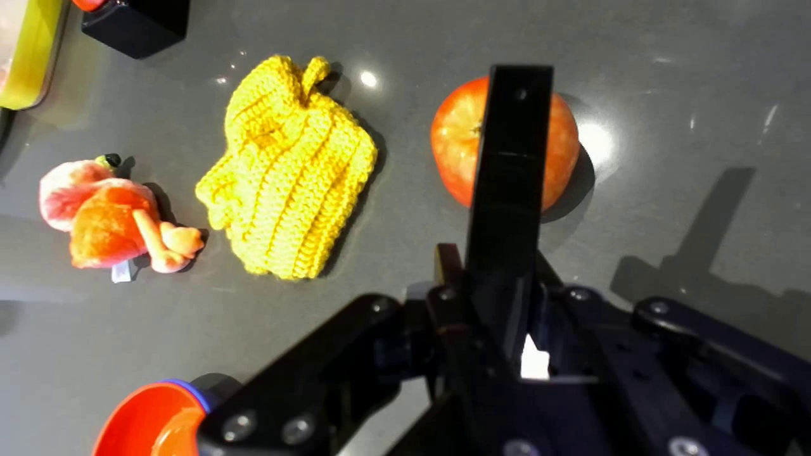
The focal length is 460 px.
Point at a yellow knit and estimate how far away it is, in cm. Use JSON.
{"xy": [277, 192], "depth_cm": 37.3}
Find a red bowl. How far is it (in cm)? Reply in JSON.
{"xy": [150, 428], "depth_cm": 42.1}
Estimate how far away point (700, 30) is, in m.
0.29
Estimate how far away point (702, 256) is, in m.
0.27
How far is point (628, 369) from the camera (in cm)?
9.1
